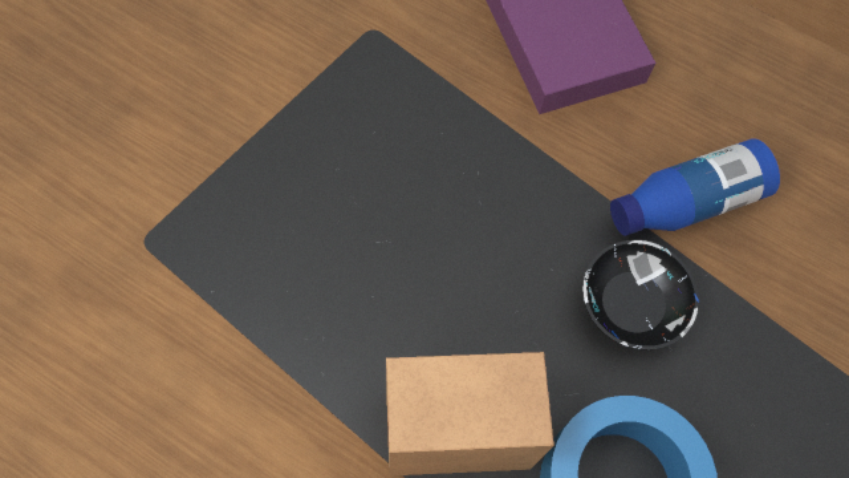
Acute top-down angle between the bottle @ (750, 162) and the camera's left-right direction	21°
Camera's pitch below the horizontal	67°
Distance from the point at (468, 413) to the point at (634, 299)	20 cm
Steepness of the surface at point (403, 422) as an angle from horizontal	0°
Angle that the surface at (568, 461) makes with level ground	0°
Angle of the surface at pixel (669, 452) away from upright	0°
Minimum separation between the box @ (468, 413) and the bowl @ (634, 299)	7 cm
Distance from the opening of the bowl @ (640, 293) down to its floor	2 cm
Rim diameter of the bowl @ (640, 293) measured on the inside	8 cm
